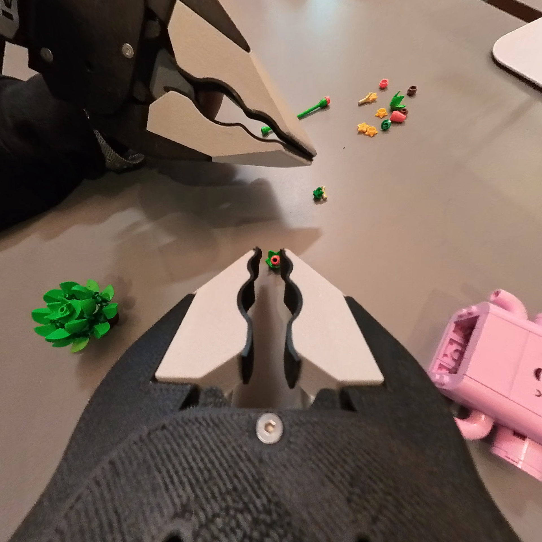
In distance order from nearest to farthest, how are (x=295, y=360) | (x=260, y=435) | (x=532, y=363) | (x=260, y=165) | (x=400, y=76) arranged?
(x=260, y=435) → (x=295, y=360) → (x=532, y=363) → (x=260, y=165) → (x=400, y=76)

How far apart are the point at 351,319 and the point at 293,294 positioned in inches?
1.14

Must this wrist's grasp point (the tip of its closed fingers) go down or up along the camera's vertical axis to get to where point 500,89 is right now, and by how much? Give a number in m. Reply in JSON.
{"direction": "up", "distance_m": 0.142}

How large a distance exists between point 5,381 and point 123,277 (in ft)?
0.366

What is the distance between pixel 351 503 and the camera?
1.57 inches

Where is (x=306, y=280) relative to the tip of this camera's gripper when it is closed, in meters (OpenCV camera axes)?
(0.016, 0.019, -0.050)

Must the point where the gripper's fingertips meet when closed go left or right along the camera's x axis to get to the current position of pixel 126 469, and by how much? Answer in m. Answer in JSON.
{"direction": "left", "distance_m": 0.028}

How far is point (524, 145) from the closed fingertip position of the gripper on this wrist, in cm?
21.2

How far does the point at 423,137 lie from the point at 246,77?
158mm

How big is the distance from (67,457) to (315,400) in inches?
2.22

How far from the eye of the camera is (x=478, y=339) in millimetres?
104

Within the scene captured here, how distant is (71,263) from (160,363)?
7.96 inches

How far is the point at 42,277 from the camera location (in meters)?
0.202

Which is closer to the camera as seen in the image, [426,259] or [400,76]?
[426,259]

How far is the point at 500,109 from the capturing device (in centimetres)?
19.0

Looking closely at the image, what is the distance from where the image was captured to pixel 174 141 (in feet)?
0.451

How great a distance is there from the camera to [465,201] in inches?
6.53

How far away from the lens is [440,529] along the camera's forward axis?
0.123 ft

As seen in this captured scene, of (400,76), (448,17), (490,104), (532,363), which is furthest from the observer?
(448,17)

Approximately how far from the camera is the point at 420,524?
0.125 feet

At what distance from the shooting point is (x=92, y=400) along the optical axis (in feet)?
0.196

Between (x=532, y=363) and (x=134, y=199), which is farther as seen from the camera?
(x=134, y=199)

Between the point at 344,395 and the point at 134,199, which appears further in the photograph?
the point at 134,199

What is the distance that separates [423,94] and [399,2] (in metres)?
0.160

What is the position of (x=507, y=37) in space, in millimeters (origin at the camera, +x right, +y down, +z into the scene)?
(221, -218, 212)

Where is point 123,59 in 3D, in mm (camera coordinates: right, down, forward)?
(-77, -111, 119)

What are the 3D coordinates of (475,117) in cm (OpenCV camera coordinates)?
(17.1, -12.8, 19.1)
